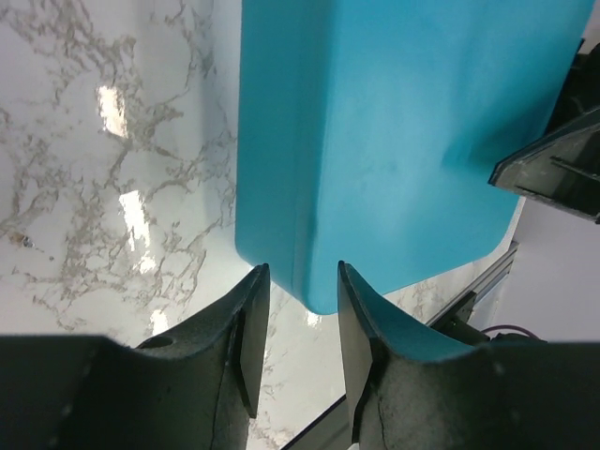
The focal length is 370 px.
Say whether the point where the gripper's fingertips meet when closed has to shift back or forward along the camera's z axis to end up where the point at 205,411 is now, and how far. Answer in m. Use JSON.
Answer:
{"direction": "back", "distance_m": 0.090}

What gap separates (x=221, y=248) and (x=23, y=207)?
0.10 m

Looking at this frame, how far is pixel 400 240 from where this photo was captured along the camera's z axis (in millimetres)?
207

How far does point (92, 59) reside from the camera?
0.14 m

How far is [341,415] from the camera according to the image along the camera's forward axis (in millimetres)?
438

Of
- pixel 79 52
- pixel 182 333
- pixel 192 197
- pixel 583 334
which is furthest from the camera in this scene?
pixel 583 334

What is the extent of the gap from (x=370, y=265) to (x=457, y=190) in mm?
73

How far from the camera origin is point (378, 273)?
8.20 inches

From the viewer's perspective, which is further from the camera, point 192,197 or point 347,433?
point 347,433

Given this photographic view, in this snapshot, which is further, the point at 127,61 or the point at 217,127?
the point at 217,127

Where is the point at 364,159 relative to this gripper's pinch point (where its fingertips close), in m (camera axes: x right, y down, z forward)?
(0.028, -0.049, 0.018)

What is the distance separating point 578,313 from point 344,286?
2.687ft

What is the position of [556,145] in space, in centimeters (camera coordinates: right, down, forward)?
(13.7, -4.4, 19.8)

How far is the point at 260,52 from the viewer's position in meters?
0.17

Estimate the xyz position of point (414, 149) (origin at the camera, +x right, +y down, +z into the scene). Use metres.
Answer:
(0.055, -0.039, 0.185)

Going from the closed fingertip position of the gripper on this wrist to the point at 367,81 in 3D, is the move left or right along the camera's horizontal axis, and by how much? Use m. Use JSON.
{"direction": "right", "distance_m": 0.028}

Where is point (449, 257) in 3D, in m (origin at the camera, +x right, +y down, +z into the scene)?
(0.097, 0.021, 0.247)

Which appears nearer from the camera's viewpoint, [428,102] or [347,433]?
[428,102]

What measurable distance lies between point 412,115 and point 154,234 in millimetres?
139

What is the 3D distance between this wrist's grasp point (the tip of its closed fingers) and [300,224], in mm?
30

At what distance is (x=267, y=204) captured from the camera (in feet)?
0.62

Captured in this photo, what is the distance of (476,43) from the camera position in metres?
0.18

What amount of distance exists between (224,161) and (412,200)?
0.10 m

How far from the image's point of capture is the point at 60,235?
0.503 feet

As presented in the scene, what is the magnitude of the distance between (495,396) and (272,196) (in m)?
0.16

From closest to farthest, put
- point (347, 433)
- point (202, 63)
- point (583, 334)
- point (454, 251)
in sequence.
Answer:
point (202, 63)
point (454, 251)
point (347, 433)
point (583, 334)

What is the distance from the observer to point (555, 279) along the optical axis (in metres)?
0.73
